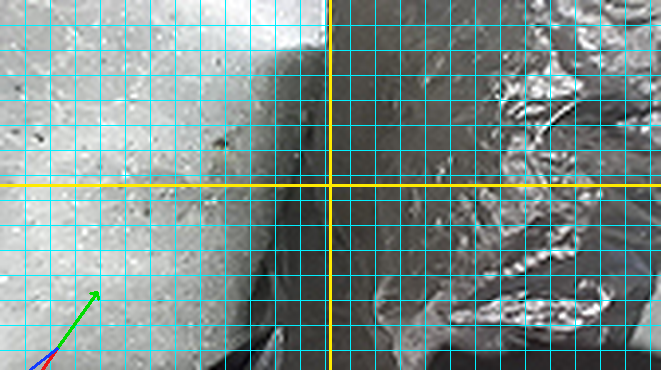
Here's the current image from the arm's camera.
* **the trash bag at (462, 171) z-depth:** 6.3 inches.
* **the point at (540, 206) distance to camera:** 6.2 inches.
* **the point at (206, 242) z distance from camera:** 11.7 inches.
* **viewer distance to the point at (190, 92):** 11.3 inches.
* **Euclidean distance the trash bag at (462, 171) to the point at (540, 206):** 1.5 inches.
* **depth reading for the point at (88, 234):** 10.4 inches.
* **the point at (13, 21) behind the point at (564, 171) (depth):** 3.2 inches.
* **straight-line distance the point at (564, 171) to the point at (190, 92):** 10.2 inches.
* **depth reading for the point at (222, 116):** 11.7 inches.
